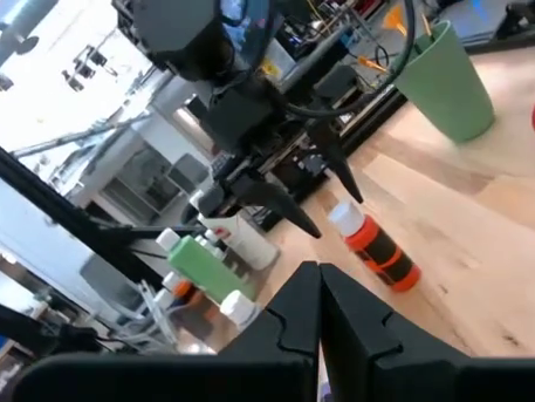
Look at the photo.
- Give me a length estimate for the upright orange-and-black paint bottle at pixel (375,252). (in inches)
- ~4.0 in
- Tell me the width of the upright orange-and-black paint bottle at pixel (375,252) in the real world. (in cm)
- ~3.2 cm
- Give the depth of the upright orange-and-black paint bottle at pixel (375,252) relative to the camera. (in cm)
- ~33.6 cm
